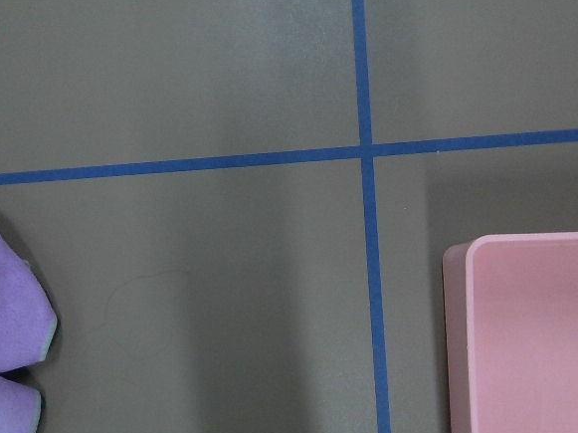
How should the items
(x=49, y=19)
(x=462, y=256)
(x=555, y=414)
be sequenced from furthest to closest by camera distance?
1. (x=49, y=19)
2. (x=555, y=414)
3. (x=462, y=256)

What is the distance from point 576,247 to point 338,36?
0.253 m

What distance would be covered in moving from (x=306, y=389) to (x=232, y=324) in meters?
0.081

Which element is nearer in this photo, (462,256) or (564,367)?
(462,256)

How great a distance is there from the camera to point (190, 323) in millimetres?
390

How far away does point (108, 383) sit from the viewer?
15.57 inches

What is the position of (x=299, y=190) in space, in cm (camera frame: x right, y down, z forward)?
(0.9, -2.2, 38.4)

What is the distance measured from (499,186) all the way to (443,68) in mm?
106

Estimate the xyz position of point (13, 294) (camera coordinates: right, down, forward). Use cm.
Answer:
(-23.3, 6.6, 38.6)

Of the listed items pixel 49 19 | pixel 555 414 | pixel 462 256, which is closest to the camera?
pixel 462 256

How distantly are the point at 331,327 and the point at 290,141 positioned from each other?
0.518 ft

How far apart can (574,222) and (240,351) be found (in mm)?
287

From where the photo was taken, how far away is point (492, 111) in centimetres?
37.0

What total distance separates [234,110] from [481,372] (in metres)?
0.291

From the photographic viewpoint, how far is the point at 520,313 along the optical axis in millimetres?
362

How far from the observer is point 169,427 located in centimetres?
38.9

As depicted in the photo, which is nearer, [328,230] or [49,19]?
[328,230]

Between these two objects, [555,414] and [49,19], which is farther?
[49,19]

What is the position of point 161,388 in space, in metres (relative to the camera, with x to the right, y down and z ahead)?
(-0.108, 0.146, 0.390)

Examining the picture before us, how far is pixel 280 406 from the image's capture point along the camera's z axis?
0.380 meters

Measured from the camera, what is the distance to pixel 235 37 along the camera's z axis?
393mm

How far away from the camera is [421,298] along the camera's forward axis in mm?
372

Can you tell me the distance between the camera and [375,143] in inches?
14.91
